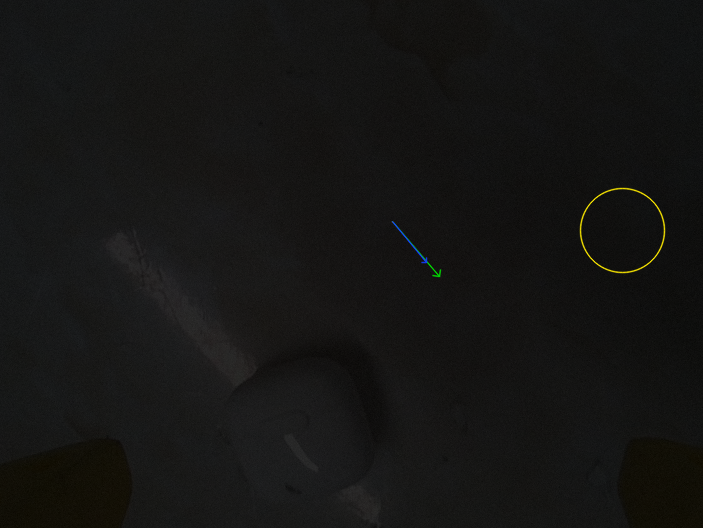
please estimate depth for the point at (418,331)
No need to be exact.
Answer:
~17 centimetres.
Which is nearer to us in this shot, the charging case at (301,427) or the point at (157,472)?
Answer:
The charging case at (301,427).
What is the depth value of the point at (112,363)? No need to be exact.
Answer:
~19 centimetres.
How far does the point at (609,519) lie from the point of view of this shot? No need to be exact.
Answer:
~17 centimetres.
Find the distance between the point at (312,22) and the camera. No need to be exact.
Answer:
~17 centimetres.
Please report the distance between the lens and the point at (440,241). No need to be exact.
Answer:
~17 centimetres.
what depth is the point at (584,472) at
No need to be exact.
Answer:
~17 centimetres.
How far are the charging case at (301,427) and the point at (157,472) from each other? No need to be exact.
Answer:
~7 centimetres.
